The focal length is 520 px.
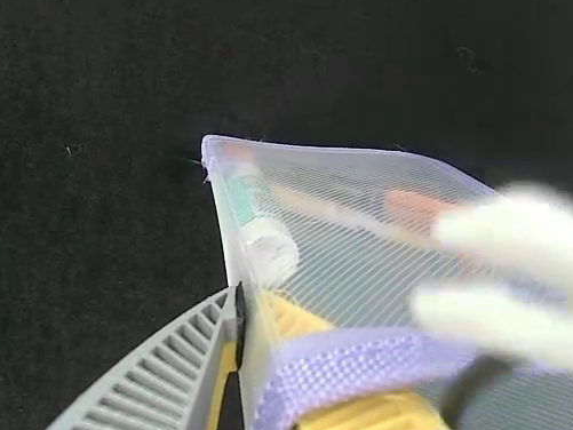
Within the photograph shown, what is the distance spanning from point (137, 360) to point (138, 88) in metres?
0.180

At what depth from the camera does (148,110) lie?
25.4 centimetres

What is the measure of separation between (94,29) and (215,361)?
0.198 m

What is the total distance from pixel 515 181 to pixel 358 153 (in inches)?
3.57

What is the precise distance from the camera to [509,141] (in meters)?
0.282

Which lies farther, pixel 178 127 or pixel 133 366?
pixel 178 127

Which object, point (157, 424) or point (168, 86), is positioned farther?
point (168, 86)

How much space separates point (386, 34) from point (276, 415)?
0.742 feet

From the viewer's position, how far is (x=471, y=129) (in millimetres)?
278

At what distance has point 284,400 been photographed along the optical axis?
87 mm

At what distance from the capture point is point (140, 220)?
257 mm

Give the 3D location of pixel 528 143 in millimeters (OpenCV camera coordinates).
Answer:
(133, -39, 283)

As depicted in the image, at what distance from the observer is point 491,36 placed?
276mm

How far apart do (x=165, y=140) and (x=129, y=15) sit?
0.061m

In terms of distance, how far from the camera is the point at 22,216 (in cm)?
24.9

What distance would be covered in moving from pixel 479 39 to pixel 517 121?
4.9 centimetres

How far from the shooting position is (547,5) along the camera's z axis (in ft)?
0.916

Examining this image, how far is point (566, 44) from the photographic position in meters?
0.282

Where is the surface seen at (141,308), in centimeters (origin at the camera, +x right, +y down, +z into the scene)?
(-7.2, 4.6, 26.0)

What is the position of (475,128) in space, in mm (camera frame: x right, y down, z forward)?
(102, -47, 279)

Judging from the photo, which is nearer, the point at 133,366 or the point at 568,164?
the point at 133,366
